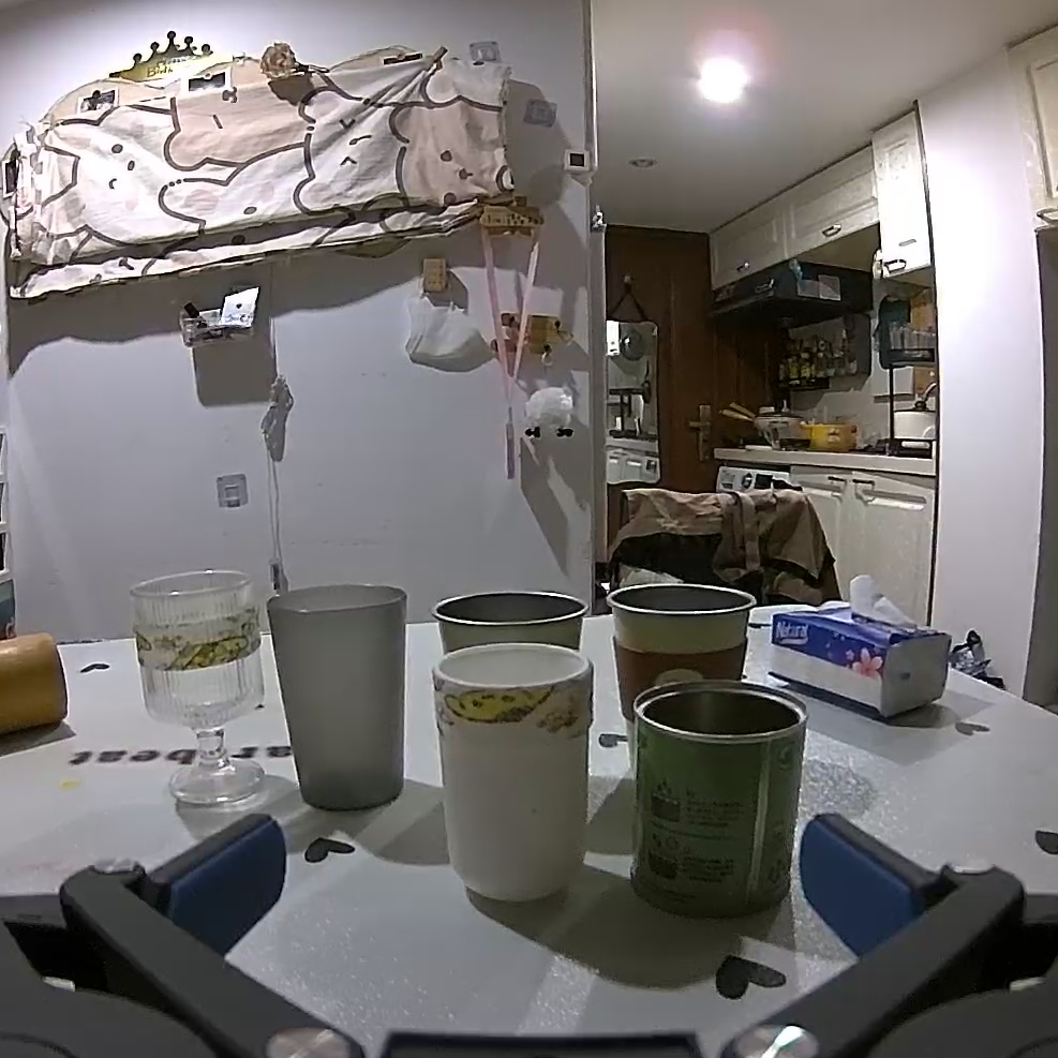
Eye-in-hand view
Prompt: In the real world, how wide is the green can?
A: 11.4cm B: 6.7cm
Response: B

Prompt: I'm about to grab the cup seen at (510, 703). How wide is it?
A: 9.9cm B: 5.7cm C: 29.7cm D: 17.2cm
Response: B

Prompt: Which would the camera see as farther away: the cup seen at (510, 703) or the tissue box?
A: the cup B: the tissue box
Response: B

